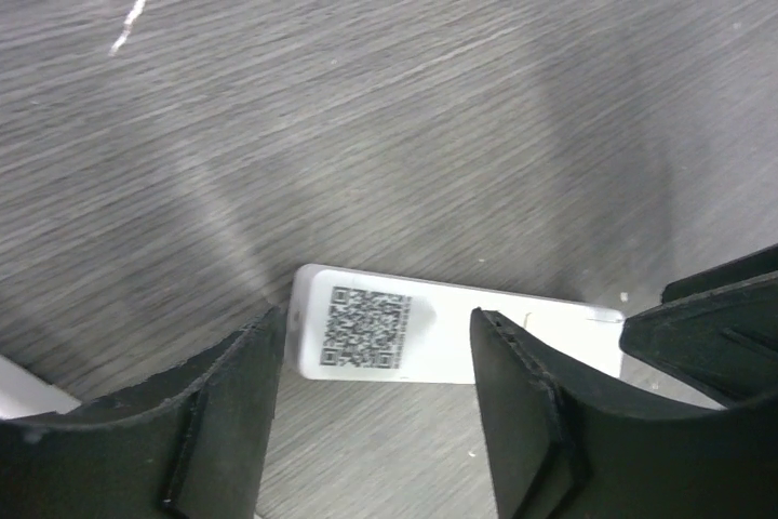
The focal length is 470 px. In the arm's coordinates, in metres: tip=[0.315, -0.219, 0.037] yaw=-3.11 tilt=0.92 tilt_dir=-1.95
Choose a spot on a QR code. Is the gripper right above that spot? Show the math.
QR code: pixel (369, 314)
Spot straight below the gripper: (375, 315)
Error right in the image ≈ -0.002 m
Error up in the image ≈ 0.000 m
Image right, in the arm's axes = (cos(yaw), sin(yaw)) = (cos(-3.11), sin(-3.11)) = (-1.000, -0.032)
Image up, in the arm's axes = (-sin(yaw), cos(yaw)) = (0.032, -1.000)
Move = error right · image right + error up · image up = -0.002 · (-1.000, -0.032) + 0.000 · (0.032, -1.000) = (0.002, 0.000) m
Target = tip + move = (0.315, -0.219) + (0.002, 0.000) = (0.317, -0.219) m
Length of the move = √(0.002² + 0.000²) = 0.002 m
Lined up (within 0.02 m)? 0.002 < 0.02, so yes
